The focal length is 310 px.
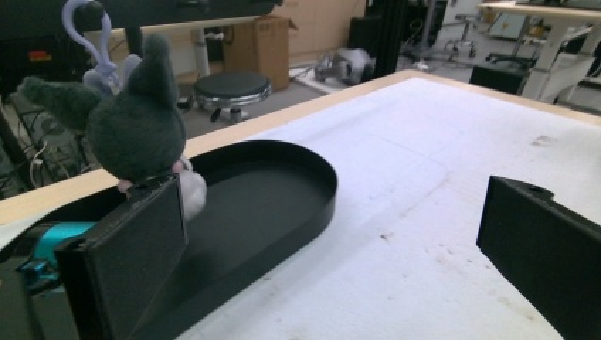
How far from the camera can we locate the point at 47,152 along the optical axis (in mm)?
1327

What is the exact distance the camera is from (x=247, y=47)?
2.211 metres

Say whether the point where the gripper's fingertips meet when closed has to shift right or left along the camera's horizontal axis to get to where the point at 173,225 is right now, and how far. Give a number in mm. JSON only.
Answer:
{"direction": "left", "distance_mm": 43}

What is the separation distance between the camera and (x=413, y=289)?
0.787 ft

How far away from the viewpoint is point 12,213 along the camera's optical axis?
0.328m

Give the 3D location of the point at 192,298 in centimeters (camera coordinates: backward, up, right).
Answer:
(-19.6, -8.2, -7.0)

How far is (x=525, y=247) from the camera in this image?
77 mm

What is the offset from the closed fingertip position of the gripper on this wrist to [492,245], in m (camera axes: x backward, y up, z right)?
(0.025, -0.014, 0.046)

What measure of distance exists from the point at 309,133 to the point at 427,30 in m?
3.636

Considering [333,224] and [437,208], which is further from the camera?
[437,208]

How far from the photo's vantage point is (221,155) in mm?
356

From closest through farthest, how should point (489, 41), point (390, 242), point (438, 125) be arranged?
point (390, 242) < point (438, 125) < point (489, 41)

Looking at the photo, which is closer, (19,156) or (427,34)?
(19,156)

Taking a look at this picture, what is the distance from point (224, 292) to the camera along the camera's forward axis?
219mm

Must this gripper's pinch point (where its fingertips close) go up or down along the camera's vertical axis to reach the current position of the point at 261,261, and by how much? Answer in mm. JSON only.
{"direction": "down", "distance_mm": 62}

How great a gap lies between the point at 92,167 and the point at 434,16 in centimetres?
379.3

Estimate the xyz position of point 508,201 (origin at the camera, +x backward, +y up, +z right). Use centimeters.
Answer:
(-8.3, -0.9, 5.6)

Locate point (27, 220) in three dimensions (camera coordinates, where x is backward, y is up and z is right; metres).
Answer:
(-0.303, -0.050, -0.271)

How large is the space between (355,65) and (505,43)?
282.4cm

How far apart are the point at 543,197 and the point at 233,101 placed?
1111 millimetres

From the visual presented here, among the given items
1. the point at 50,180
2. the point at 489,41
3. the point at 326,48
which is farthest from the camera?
the point at 489,41

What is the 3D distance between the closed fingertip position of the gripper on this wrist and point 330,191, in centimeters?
21.1

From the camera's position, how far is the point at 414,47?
11.570ft

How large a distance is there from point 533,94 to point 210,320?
7.450 feet

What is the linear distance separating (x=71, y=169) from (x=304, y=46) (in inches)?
90.48

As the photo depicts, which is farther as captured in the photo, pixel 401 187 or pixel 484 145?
pixel 484 145

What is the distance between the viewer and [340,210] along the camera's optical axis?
316 millimetres
